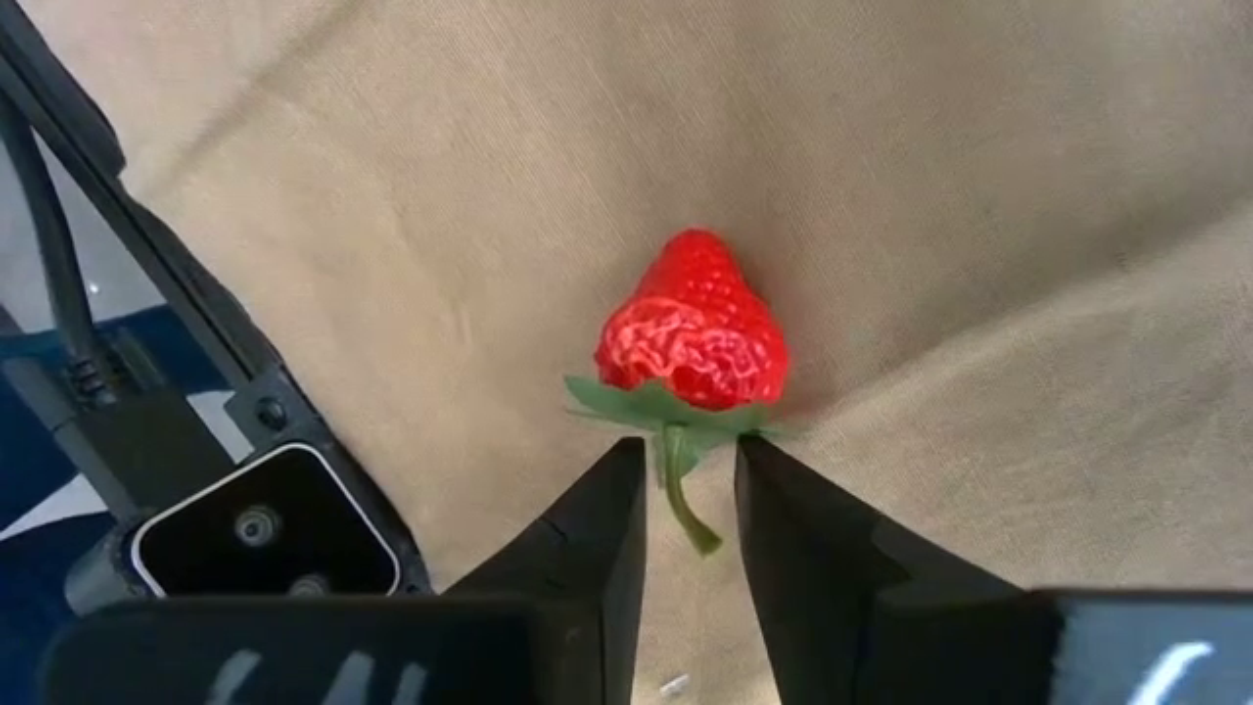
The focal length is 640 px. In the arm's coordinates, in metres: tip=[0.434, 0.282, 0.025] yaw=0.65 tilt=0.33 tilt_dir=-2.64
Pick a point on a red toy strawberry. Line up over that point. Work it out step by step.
Red toy strawberry: pixel (690, 335)
Where the gripper would land: (710, 444)
Gap right in the picture ≈ -0.002 m
Gap up in the picture ≈ 0.023 m
Picture right, in the arm's axes = (cos(yaw), sin(yaw)) = (cos(0.65), sin(0.65)) = (0.796, 0.605)
Picture up, in the arm's axes = (-sin(yaw), cos(yaw)) = (-0.605, 0.796)
Move = gap right * picture right + gap up * picture up = -0.002 * (0.796, 0.605) + 0.023 * (-0.605, 0.796) = (-0.016, 0.017) m
Target = tip + move = (0.434, 0.282) + (-0.016, 0.017) = (0.418, 0.299) m
Distance to move = sqrt((-0.016)^2 + 0.017^2) = 0.023 m
Lined up before moving (within 0.02 m)? 0.023 >= 0.02, so no
